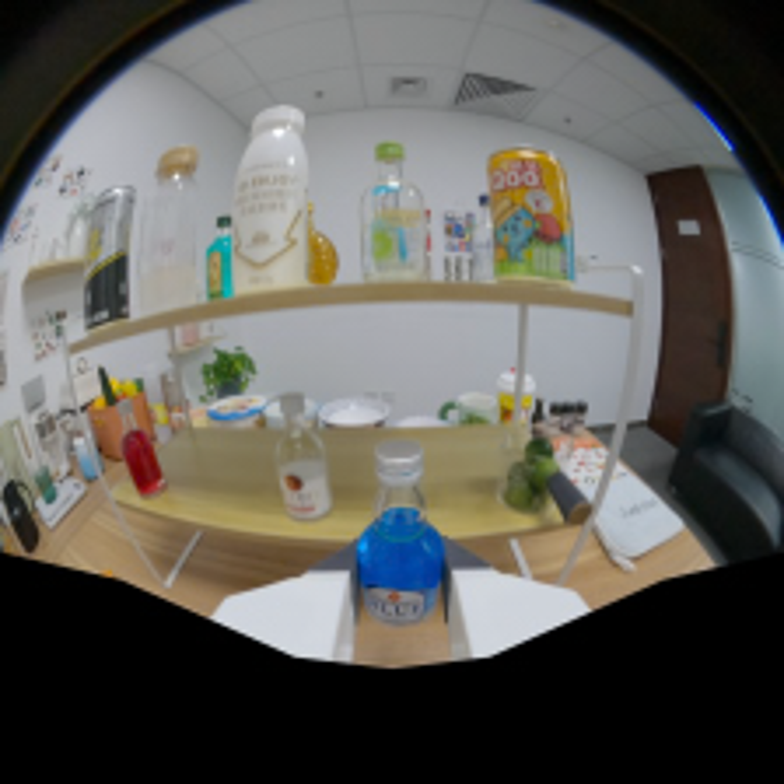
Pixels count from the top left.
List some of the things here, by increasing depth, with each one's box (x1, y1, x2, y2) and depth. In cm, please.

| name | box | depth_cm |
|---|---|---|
| yellow can | [486, 147, 574, 284] | 13.6 |
| white milk bottle | [231, 105, 308, 294] | 14.4 |
| clear glass bottle | [360, 144, 427, 284] | 15.2 |
| clear bottle with tan cap | [136, 147, 200, 315] | 15.9 |
| clear glass bottle | [276, 392, 332, 522] | 20.2 |
| jar of green fruit | [497, 427, 560, 514] | 20.8 |
| clear glass bottle | [206, 217, 234, 301] | 25.4 |
| clear glass bottle | [308, 203, 340, 284] | 27.0 |
| green potted plant | [200, 346, 256, 402] | 131.6 |

